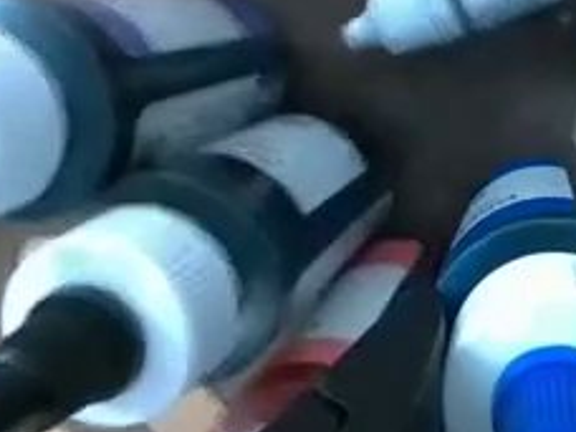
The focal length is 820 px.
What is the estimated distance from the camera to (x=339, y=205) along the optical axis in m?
0.16

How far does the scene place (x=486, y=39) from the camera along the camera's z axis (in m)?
0.18

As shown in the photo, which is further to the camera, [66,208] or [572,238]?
[66,208]

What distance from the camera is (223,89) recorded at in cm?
15.9

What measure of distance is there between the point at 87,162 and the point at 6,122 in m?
0.01

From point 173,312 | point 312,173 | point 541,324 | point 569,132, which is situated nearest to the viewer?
point 541,324

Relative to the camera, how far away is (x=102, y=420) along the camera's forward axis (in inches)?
4.63

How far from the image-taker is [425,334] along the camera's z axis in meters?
0.09

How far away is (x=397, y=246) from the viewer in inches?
7.50

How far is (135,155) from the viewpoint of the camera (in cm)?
13.7

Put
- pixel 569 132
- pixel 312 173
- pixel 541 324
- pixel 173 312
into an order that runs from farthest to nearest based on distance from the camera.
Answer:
1. pixel 569 132
2. pixel 312 173
3. pixel 173 312
4. pixel 541 324

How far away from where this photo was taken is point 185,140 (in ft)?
0.49

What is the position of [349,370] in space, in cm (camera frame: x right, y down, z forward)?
(0.6, 1.5, 8.2)

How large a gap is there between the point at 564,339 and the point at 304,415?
1.20 inches

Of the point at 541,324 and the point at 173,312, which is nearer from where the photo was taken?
the point at 541,324

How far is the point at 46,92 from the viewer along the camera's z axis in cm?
12.3

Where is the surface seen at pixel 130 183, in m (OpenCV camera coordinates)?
(-0.022, -0.005, 0.131)

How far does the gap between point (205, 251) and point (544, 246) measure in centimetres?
4.8

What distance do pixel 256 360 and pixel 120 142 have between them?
0.04m

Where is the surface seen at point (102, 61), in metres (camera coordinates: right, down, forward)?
(-0.026, -0.023, 0.130)

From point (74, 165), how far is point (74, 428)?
14.1 centimetres

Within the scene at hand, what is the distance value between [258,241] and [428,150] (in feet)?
0.26
